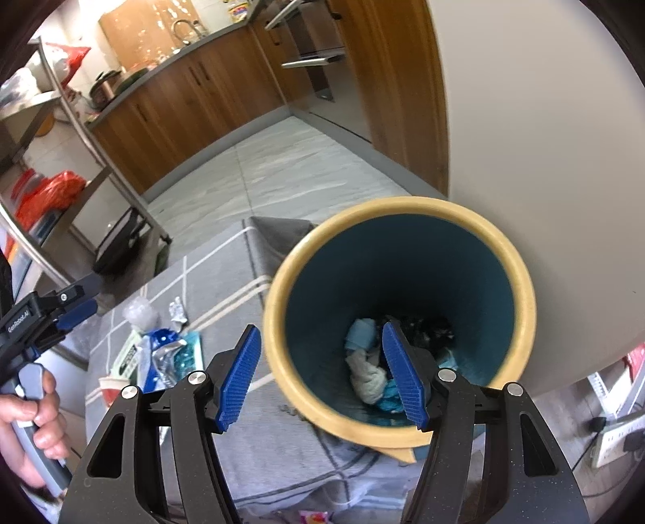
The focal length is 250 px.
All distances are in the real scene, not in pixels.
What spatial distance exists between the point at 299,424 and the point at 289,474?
2.11 inches

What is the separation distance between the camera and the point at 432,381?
0.240ft

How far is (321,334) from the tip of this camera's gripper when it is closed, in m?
0.204

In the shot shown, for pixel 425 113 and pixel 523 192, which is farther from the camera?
pixel 425 113

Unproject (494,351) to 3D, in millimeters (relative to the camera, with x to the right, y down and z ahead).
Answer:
(178, 88, 203)

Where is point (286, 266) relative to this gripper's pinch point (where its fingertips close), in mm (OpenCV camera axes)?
(-41, -37, 140)

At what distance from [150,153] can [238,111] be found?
64.8 centimetres

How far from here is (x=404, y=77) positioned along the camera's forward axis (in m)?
0.354

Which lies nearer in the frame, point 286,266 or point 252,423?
point 252,423

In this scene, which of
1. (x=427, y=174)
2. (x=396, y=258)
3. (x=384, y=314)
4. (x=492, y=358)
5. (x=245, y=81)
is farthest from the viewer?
(x=245, y=81)

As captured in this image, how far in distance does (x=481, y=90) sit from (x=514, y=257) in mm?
161

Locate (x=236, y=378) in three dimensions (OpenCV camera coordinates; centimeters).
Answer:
(-3.2, 4.1, 8.1)

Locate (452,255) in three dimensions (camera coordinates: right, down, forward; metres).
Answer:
(0.158, -0.014, 0.274)

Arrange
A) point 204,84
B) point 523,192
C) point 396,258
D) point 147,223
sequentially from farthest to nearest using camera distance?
point 204,84, point 147,223, point 396,258, point 523,192

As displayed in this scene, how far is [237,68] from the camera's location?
1093 mm

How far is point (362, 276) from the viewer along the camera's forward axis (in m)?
0.346

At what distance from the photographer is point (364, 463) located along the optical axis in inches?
6.98

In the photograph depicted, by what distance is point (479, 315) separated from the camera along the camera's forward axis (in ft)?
0.878

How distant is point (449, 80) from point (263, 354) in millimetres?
350

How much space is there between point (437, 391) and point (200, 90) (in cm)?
172.0

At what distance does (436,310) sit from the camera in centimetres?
37.9

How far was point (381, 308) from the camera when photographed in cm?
40.4

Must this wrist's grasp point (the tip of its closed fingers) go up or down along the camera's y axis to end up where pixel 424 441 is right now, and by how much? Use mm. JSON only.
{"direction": "down", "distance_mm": 85}

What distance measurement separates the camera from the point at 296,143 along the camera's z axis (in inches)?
44.20

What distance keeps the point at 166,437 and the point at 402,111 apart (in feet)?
2.291

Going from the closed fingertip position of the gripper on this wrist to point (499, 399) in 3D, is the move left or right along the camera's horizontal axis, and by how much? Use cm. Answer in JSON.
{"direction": "right", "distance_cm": 6.2}
